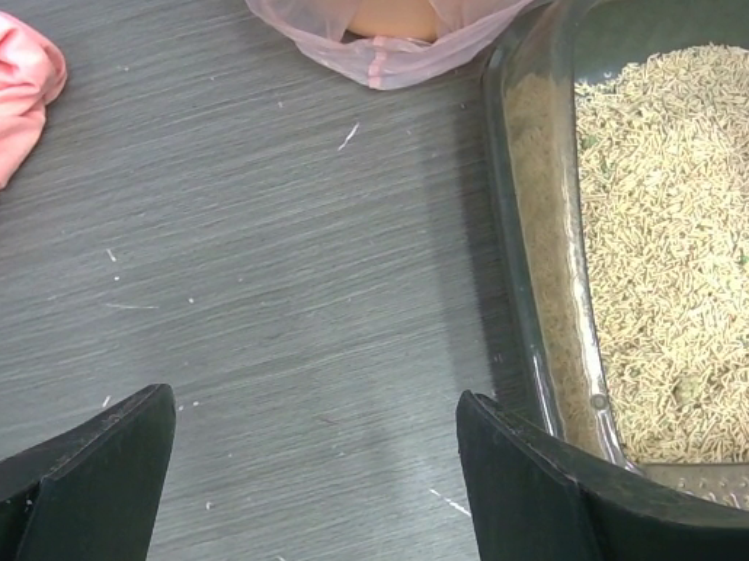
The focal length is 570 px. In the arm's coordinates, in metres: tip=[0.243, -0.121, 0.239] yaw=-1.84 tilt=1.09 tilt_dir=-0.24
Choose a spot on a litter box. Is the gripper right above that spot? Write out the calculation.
Litter box: at (604, 26)
Going straight down, the gripper lands at: (332, 433)
Gap right in the picture: about 0.173 m
Gap up in the picture: about 0.256 m
Picture right, in the arm's axes = (cos(yaw), sin(yaw)) = (cos(-1.84), sin(-1.84)) = (-0.266, -0.964)
Picture up, in the arm's axes = (-sin(yaw), cos(yaw)) = (0.964, -0.266)
Move = gap right * picture right + gap up * picture up = 0.173 * (-0.266, -0.964) + 0.256 * (0.964, -0.266) = (0.201, -0.235) m
Goal = tip + move = (0.243, -0.121) + (0.201, -0.235) = (0.444, -0.356) m
Length of the move = sqrt(0.201^2 + (-0.235)^2) = 0.309 m
Lined up (within 0.02 m)? 0.309 >= 0.02, so no
